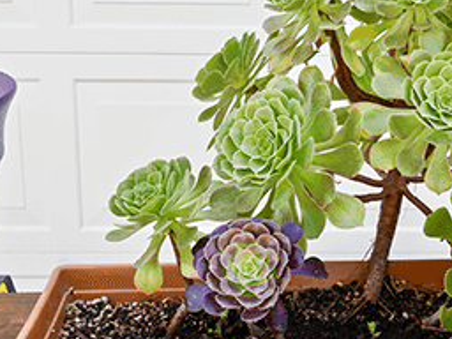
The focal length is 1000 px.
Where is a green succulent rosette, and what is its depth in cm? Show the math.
Location: (290, 156)
Edge pixels: (278, 219), (304, 69)
Size in the image = √((304 - 278)² + (219 - 69)²) = 152 px
Actual size ≈ 13.7 cm
Distance = focal length × actual size / size in the image = 1000 × 13.7 / 152 = 90.1 cm
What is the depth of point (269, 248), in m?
0.876
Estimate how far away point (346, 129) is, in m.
0.902
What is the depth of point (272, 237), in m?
0.878
